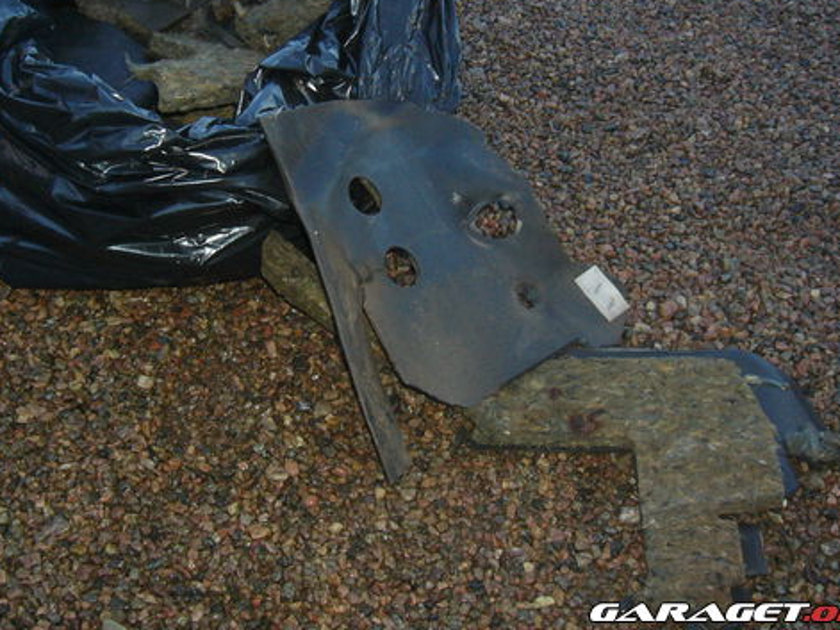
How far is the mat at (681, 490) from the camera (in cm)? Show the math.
Edge pixels: (470, 435), (778, 437)
Real span ≈ 32.2 cm
Span in pixels = sqrt((778 - 470)^2 + (437 - 435)^2) = 308 px
Focal length ≈ 1150 px
Distance = focal length * real span / span in pixels = 1150 * 32.2 / 308 = 120.2 cm
